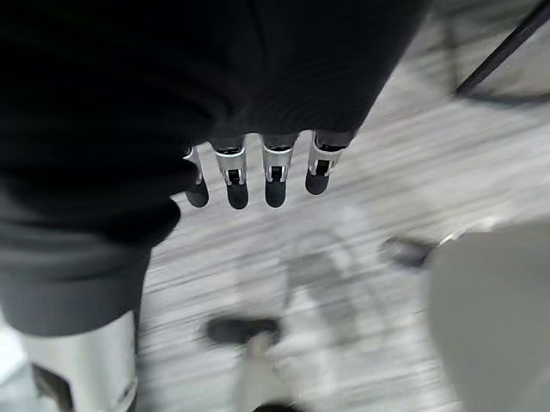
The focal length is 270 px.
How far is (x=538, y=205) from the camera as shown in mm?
535

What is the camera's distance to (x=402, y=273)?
602 mm

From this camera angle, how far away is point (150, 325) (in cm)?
66.1

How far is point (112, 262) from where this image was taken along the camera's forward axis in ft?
0.198

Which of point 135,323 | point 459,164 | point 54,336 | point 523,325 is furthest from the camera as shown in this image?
point 459,164

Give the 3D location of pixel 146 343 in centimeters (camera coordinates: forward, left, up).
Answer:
(66.2, 27.9, -30.3)

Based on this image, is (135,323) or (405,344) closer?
(135,323)

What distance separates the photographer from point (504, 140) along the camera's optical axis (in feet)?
1.787

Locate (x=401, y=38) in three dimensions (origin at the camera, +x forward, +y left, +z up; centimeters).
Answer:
(6.6, -3.4, 4.4)

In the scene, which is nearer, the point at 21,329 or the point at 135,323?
the point at 21,329

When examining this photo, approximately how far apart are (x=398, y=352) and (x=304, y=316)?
21.9 centimetres

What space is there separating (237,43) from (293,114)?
0.104 ft

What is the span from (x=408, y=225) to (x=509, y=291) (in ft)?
1.575

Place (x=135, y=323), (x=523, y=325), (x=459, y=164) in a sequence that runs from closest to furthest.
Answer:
(x=135, y=323), (x=523, y=325), (x=459, y=164)

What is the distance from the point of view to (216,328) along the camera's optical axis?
64.5 cm

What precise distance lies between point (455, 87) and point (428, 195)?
22.2cm

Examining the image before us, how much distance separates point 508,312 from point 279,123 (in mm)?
163

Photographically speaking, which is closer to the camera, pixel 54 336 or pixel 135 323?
pixel 54 336

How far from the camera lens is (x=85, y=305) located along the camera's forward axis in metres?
0.063

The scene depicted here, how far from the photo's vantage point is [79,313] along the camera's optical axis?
0.064 metres

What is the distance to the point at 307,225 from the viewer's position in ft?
2.051

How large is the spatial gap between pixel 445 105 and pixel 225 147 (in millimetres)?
620

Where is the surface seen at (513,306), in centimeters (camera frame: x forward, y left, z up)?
(14.5, -13.6, -4.7)
